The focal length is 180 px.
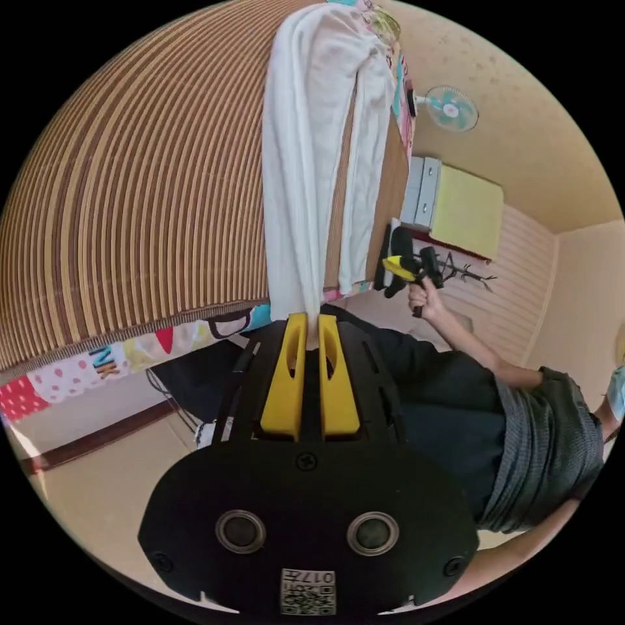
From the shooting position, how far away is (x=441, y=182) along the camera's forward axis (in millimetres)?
1396

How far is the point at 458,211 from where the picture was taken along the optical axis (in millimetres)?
1432

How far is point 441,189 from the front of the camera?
1.43 m
